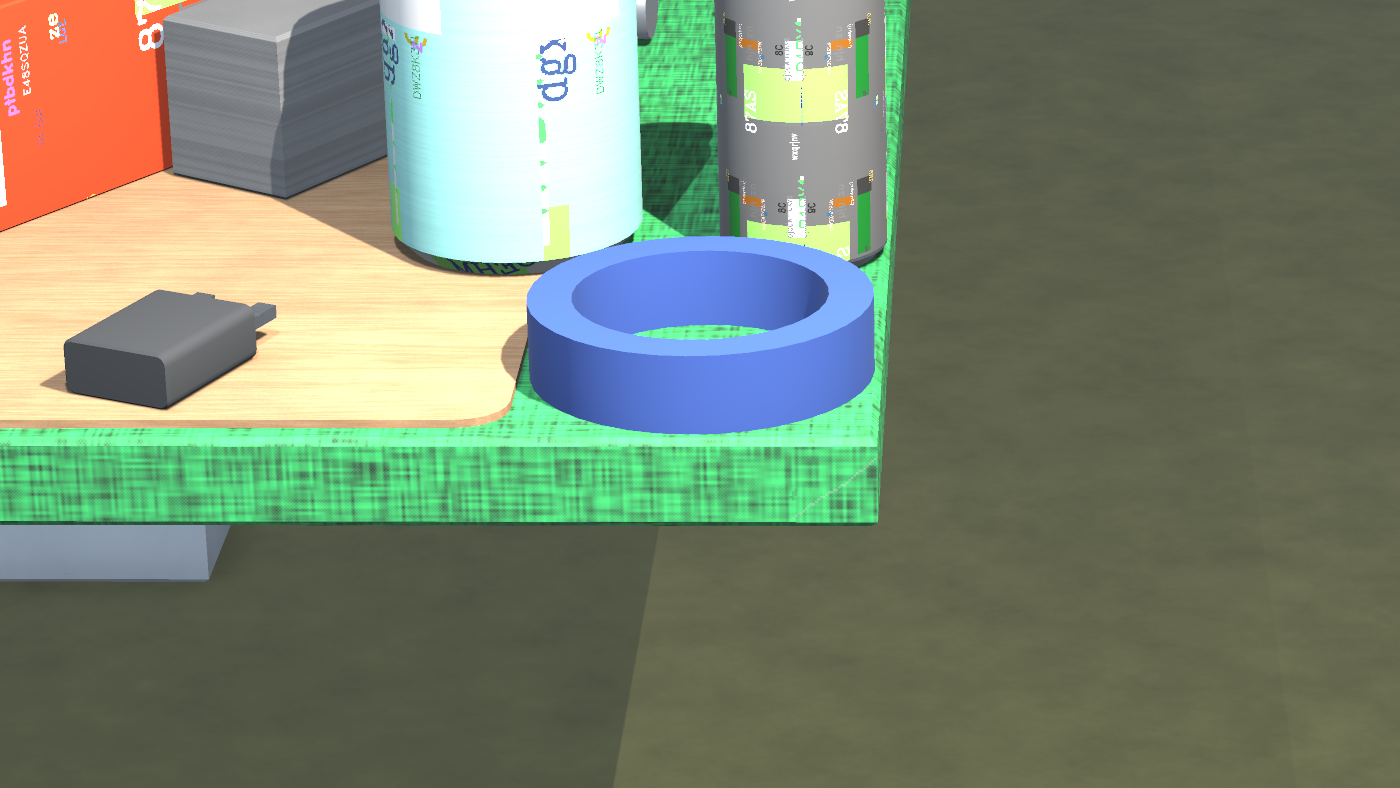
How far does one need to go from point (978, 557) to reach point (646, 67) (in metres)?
1.918

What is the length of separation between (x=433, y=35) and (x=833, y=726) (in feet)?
6.198

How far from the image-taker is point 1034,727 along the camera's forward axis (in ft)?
10.578

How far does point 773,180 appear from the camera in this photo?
55.09 inches

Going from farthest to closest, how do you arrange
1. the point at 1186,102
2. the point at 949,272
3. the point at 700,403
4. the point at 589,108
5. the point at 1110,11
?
the point at 1110,11
the point at 1186,102
the point at 949,272
the point at 589,108
the point at 700,403

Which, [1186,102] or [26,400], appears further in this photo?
[1186,102]

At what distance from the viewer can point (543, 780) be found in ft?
10.381

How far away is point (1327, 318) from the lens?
3.980 m

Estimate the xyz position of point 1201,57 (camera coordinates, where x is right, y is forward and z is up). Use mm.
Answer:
(523, 4707, 351)

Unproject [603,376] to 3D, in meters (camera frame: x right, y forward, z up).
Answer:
(-0.028, 1.294, 0.005)

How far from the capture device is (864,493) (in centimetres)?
129.1

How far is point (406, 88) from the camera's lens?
1401 millimetres

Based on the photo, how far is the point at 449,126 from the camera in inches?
54.88

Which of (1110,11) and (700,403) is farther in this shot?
(1110,11)

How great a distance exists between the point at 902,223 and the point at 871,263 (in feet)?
9.274

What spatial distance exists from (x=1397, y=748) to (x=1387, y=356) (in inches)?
30.41

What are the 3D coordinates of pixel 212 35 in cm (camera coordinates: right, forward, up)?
(-16.0, 148.1, 11.8)

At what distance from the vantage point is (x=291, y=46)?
4.827 feet

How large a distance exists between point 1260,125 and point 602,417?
3257mm

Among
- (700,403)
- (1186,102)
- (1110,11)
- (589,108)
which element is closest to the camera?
(700,403)

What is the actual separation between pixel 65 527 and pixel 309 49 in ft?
6.733

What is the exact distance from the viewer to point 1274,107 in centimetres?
454.4

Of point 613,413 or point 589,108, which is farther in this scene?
point 589,108
